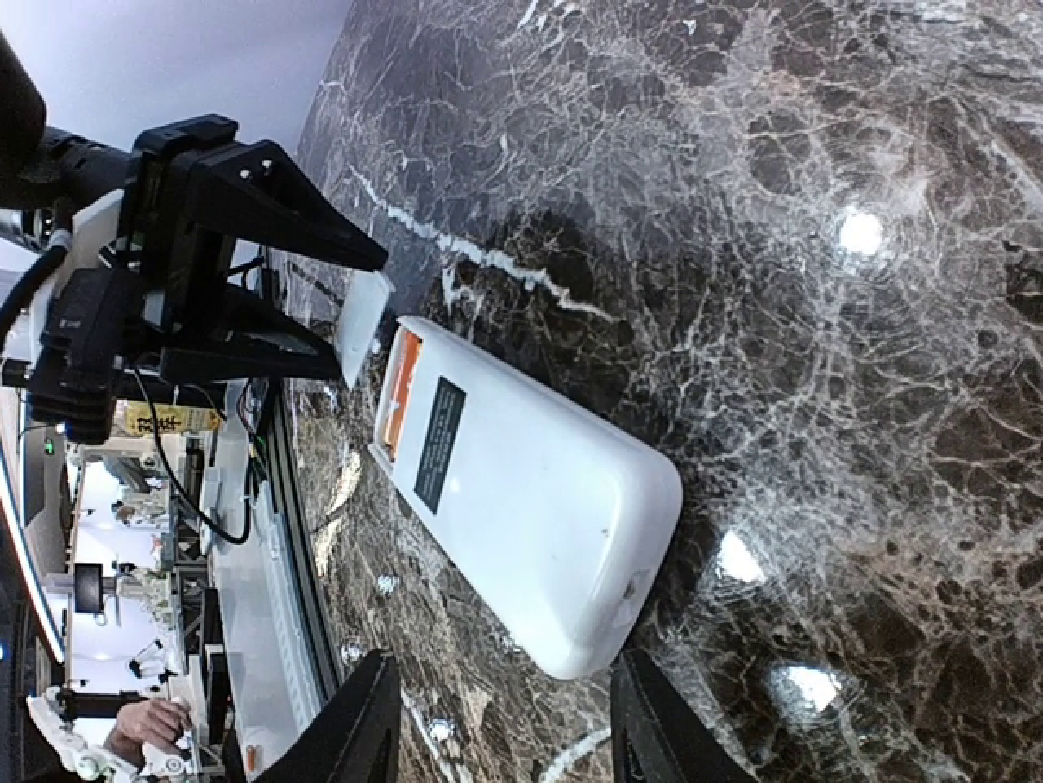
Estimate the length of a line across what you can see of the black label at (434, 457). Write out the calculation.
True span ≈ 3.6 cm
Edges: (424, 501), (453, 386)
Span in the image = √((453 − 424)² + (501 − 386)²) = 119 px
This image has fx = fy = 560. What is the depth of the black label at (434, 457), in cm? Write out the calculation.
Distance = focal length × true span / span in the image = 560 × 3.6 / 119 = 16.9 cm
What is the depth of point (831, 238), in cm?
8.5
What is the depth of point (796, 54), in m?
0.089
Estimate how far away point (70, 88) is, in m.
0.422
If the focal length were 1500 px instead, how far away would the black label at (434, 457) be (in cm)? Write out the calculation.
Distance = focal length × true span / span in the image = 1500 × 3.6 / 119 = 45.4 cm
